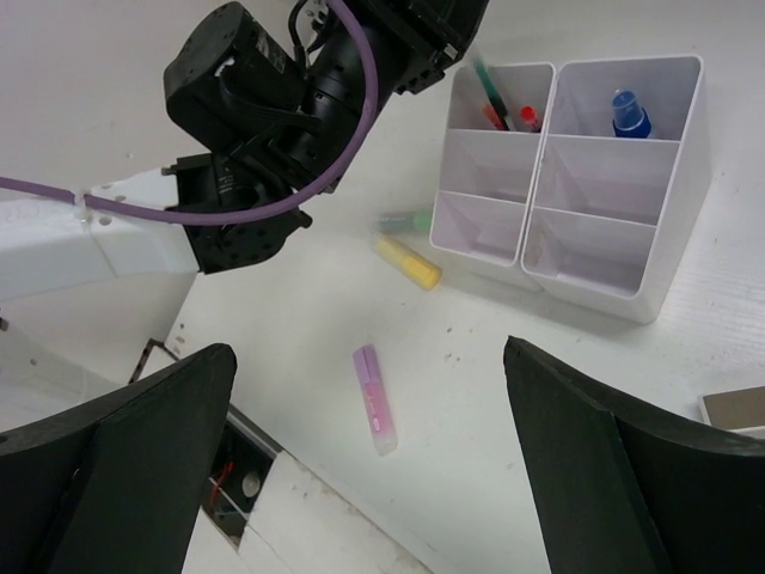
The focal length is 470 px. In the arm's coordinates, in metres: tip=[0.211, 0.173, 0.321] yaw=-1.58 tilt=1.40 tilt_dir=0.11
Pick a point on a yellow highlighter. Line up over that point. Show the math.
Yellow highlighter: at (391, 250)
Spot straight below the gripper: (607, 460)
Error right in the image: about -0.181 m
Error up in the image: about 0.249 m
Image right, in the arm's axes = (cos(yaw), sin(yaw)) = (cos(-1.58), sin(-1.58)) = (-0.009, -1.000)
Image up, in the arm's axes = (-sin(yaw), cos(yaw)) = (1.000, -0.009)
Move = error right * image right + error up * image up = -0.181 * (-0.009, -1.000) + 0.249 * (1.000, -0.009) = (0.251, 0.179) m
Goal = tip + move = (0.211, 0.173) + (0.251, 0.179) = (0.462, 0.352) m
Distance to move = sqrt(0.251^2 + 0.179^2) = 0.308 m
Lined up before moving (within 0.02 m)? 0.308 >= 0.02, so no
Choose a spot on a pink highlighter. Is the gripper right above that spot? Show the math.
Pink highlighter: at (365, 358)
Spot straight below the gripper: (607, 460)
Error right in the image: about -0.224 m
Error up in the image: about 0.129 m
Image right, in the arm's axes = (cos(yaw), sin(yaw)) = (cos(-1.58), sin(-1.58)) = (-0.009, -1.000)
Image up, in the arm's axes = (-sin(yaw), cos(yaw)) = (1.000, -0.009)
Move = error right * image right + error up * image up = -0.224 * (-0.009, -1.000) + 0.129 * (1.000, -0.009) = (0.131, 0.223) m
Goal = tip + move = (0.211, 0.173) + (0.131, 0.223) = (0.342, 0.396) m
Distance to move = sqrt(0.131^2 + 0.223^2) = 0.259 m
Lined up (within 0.02 m)? 0.259 >= 0.02, so no
